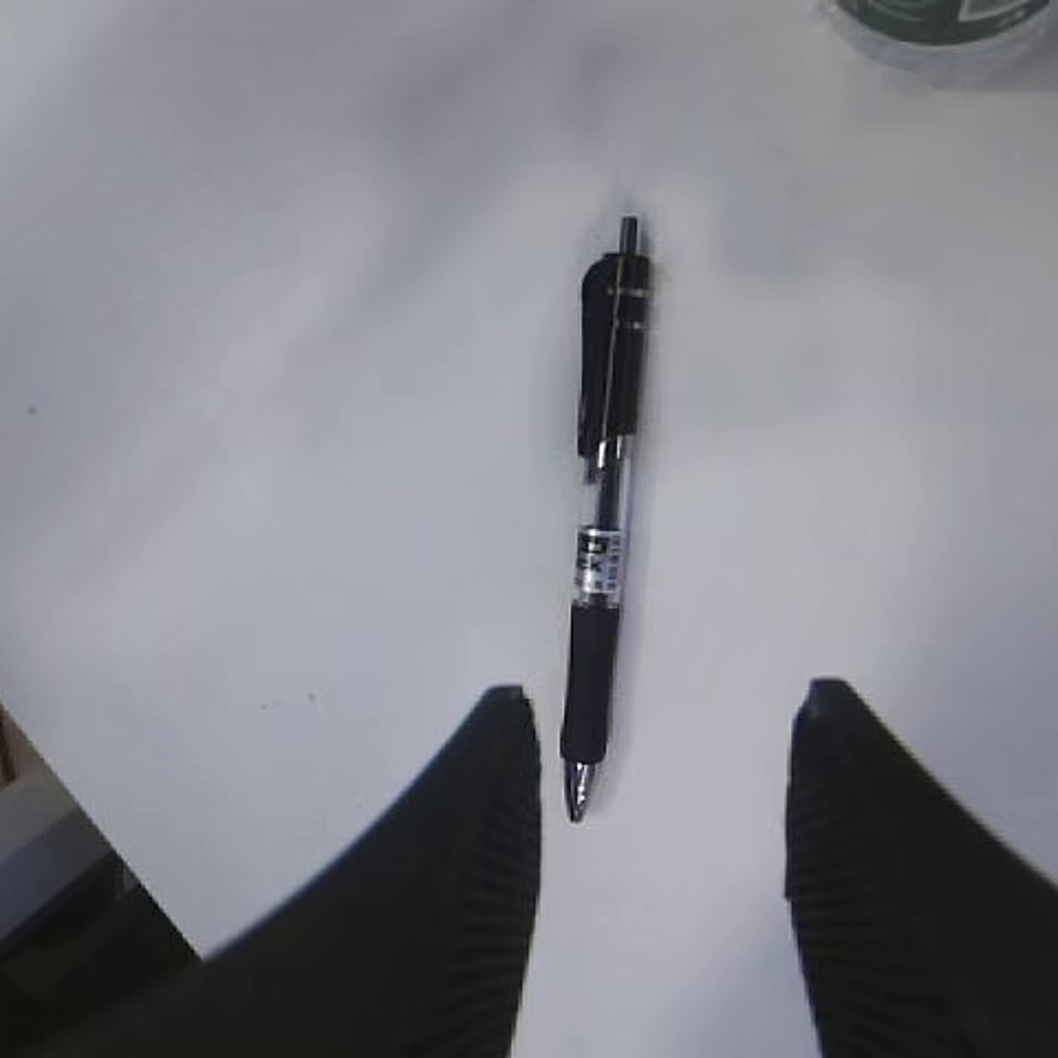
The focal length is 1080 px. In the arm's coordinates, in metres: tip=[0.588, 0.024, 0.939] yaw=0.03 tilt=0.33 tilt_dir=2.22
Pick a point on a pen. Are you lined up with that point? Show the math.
Pen: pixel (620, 281)
Spot straight below the gripper: (759, 497)
Offset right in the image ≈ -0.033 m
Offset up in the image ≈ 0.052 m
Image right, in the arm's axes = (cos(yaw), sin(yaw)) = (cos(0.03), sin(0.03)) = (1.000, 0.030)
Image up, in the arm's axes = (-sin(yaw), cos(yaw)) = (-0.030, 1.000)
Move = offset right * image right + offset up * image up = -0.033 * (1.000, 0.030) + 0.052 * (-0.030, 1.000) = (-0.035, 0.051) m
New position = tip + move = (0.588, 0.024) + (-0.035, 0.051) = (0.553, 0.075) m
Distance to move = sqrt((-0.035)^2 + 0.051^2) = 0.062 m
Lined up (within 0.02 m)? 0.062 >= 0.02, so no
